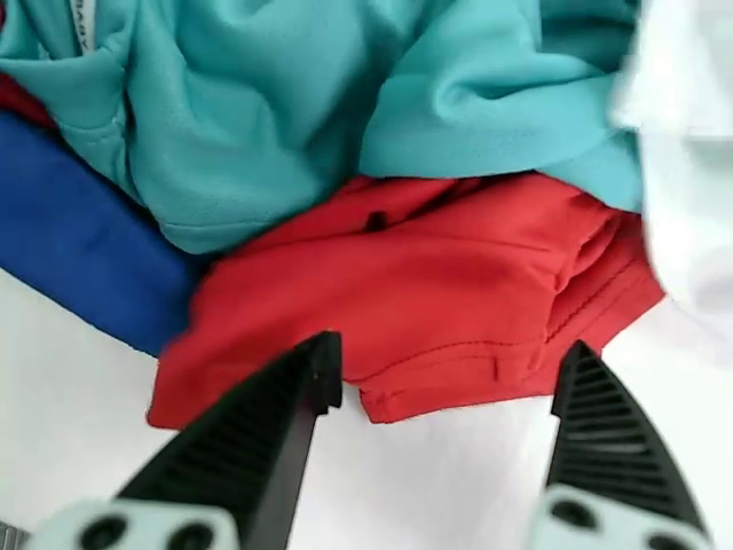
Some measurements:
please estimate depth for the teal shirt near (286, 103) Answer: 5.7 in.
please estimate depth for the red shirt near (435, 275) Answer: 5.4 in.
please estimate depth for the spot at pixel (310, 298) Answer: 5.3 in.
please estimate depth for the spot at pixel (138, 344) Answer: 6.8 in.
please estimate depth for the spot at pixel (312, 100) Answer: 5.7 in.
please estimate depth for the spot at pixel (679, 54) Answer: 5.1 in.
